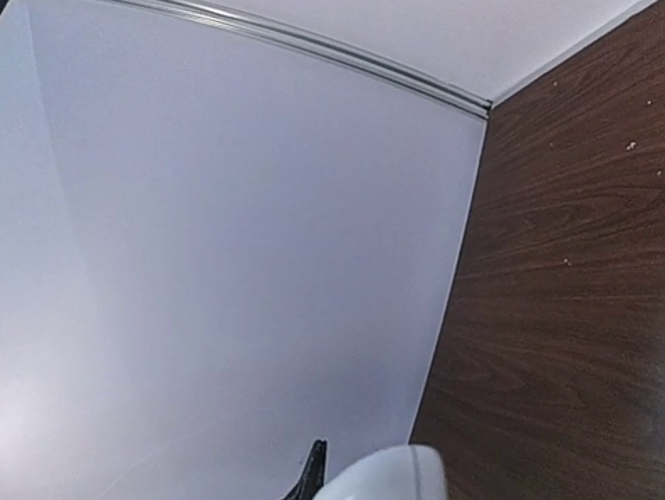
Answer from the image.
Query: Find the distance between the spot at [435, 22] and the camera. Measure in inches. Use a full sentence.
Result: The spot at [435, 22] sits 25.3 inches from the camera.
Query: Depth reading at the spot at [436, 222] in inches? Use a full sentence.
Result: Along the camera's viewing axis, the spot at [436, 222] is 31.3 inches out.
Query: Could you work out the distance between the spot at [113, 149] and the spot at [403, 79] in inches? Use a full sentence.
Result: The actual distance between the spot at [113, 149] and the spot at [403, 79] is close to 20.1 inches.
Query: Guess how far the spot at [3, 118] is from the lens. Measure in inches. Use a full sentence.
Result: In this image, the depth of the spot at [3, 118] is roughly 26.3 inches.
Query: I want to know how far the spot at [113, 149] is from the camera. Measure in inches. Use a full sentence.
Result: From the viewpoint of this photo, the spot at [113, 149] is 27.8 inches away.
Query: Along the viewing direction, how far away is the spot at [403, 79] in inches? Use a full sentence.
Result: Relative to the camera, the spot at [403, 79] sits at a depth of 31.4 inches.
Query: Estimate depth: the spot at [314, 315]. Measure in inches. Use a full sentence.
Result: The z-distance from the camera to the spot at [314, 315] is 29.2 inches.
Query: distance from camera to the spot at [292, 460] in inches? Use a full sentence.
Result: The distance between the lens and the spot at [292, 460] is 28.0 inches.
